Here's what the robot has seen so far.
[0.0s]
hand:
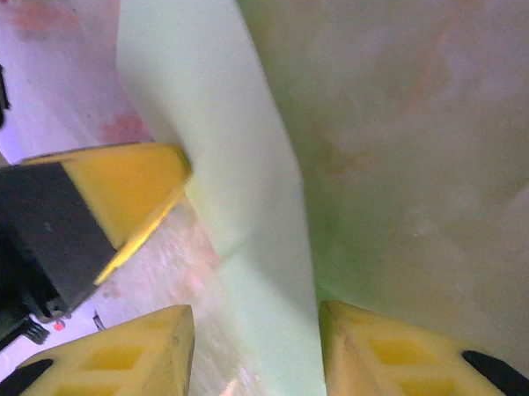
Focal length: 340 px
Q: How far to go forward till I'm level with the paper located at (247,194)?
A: 41 mm
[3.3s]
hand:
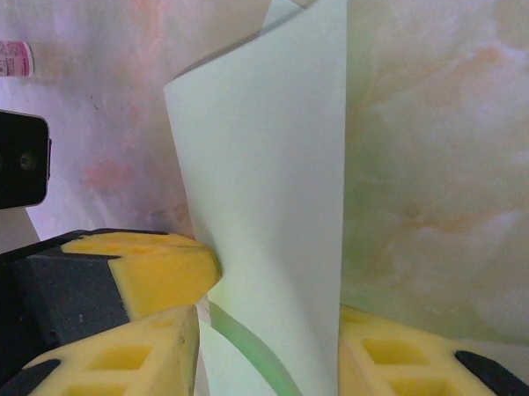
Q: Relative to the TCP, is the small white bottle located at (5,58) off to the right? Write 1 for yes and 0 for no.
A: 0
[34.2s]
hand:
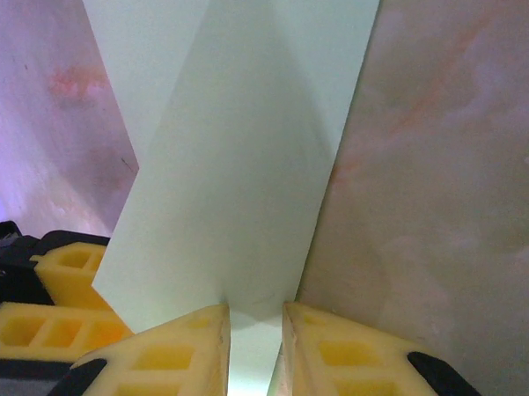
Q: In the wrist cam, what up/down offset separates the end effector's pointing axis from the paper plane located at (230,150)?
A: Up: 45 mm
